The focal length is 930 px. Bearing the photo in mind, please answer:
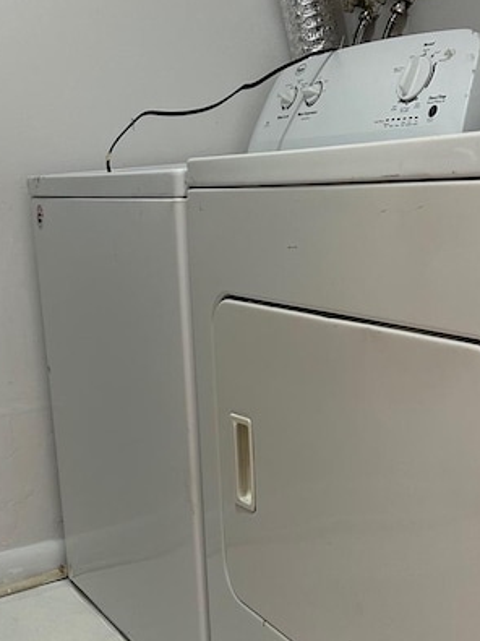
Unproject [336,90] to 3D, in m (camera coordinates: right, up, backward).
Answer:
(0.17, 0.40, -1.77)

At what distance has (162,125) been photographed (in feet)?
6.79

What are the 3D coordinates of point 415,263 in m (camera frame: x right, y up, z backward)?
(0.17, 0.05, -0.94)

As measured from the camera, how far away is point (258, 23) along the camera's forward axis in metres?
2.14

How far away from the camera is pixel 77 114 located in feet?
6.49

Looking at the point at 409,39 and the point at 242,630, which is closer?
the point at 242,630

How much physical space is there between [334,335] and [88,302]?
74 cm

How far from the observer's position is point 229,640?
138cm

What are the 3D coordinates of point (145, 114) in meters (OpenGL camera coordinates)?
(-0.20, 0.43, -2.04)

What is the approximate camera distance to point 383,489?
1012 millimetres

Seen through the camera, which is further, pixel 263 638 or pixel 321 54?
pixel 321 54

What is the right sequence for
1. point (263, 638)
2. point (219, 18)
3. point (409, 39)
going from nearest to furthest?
point (263, 638)
point (409, 39)
point (219, 18)

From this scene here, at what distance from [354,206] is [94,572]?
113cm

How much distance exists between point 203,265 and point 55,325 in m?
0.64

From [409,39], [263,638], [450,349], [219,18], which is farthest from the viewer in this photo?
[219,18]

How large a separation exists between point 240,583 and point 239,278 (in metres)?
0.44

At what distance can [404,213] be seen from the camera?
0.94m

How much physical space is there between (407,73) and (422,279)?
0.76 metres

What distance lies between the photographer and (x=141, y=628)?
65.8 inches

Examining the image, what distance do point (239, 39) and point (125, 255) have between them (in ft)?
2.59

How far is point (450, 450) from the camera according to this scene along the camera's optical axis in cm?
92

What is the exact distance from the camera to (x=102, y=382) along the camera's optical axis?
5.54 feet
